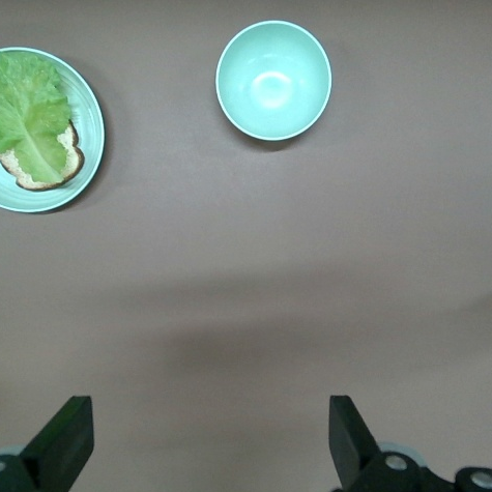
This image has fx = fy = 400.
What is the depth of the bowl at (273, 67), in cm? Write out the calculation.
Real size ~ 13.5 cm
Edges: (273, 21), (273, 140)
Apparent size = 140 - 21 = 119 px
Depth = focal length * real size / apparent size = 400 * 13.5 / 119 = 45.4 cm
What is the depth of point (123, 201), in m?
0.533
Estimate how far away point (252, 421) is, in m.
0.579
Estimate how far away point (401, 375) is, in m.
0.573
